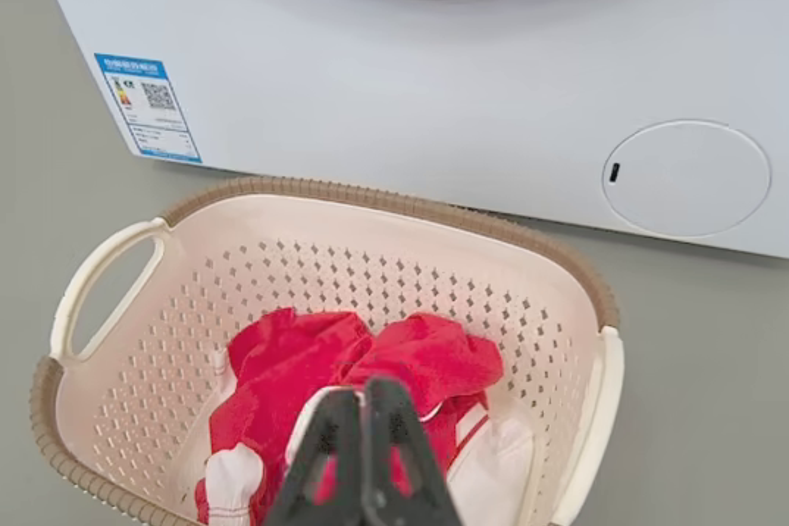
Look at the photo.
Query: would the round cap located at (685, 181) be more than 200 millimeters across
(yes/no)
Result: no
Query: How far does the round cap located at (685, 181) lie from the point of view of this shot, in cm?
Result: 51.8
